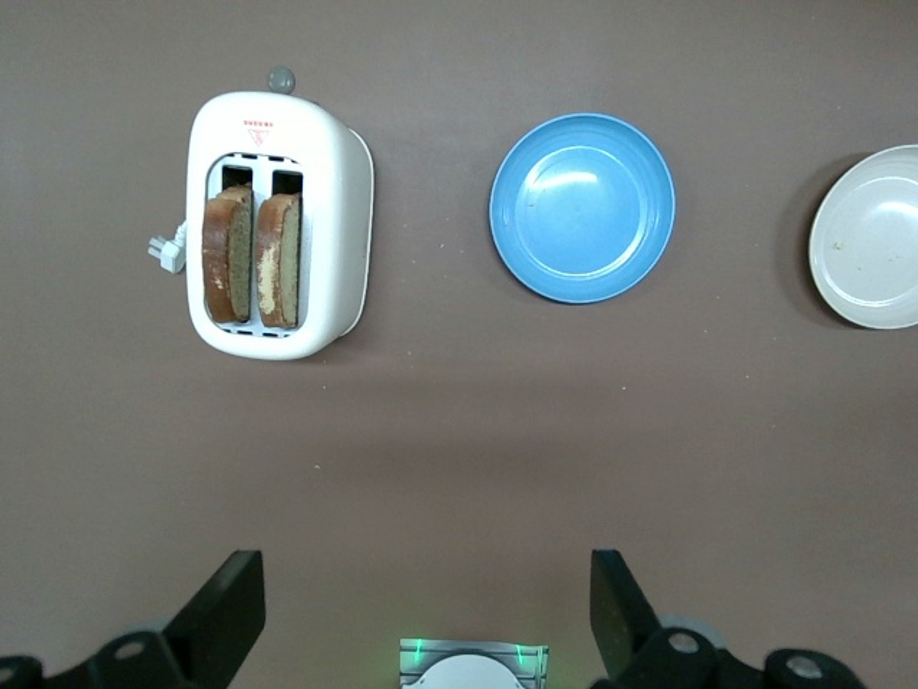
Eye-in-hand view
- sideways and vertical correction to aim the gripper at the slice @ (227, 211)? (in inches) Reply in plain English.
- You'd go 6.6 inches left and 5.7 inches up.
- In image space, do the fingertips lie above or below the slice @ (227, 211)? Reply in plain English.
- In the shot, the fingertips are below the slice @ (227, 211).
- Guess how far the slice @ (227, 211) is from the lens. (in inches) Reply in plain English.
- Approximately 16.3 inches.
